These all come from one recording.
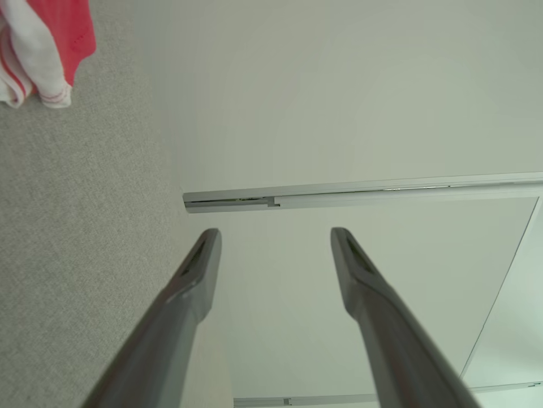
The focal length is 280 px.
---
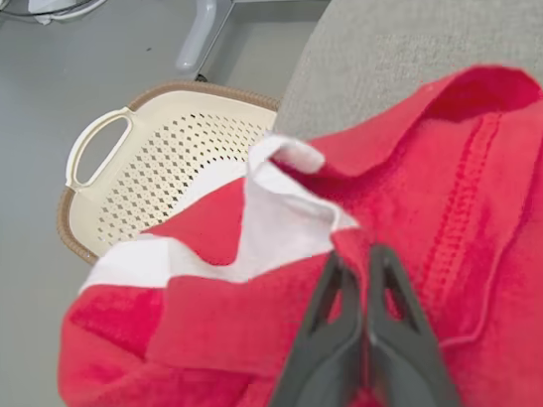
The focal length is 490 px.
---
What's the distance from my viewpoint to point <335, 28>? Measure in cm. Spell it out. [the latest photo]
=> twenty-seven centimetres
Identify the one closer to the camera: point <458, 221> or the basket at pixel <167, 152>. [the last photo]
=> point <458, 221>
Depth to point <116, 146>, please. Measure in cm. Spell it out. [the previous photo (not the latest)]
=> twenty-four centimetres
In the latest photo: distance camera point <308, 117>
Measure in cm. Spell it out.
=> twenty-four centimetres
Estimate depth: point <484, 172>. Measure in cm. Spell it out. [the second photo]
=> twelve centimetres
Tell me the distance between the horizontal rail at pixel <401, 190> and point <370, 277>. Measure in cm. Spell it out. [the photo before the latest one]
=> seventy-six centimetres
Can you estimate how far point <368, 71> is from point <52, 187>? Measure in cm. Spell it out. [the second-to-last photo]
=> sixty-five centimetres
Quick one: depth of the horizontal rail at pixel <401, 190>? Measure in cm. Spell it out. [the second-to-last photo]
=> seventy-six centimetres
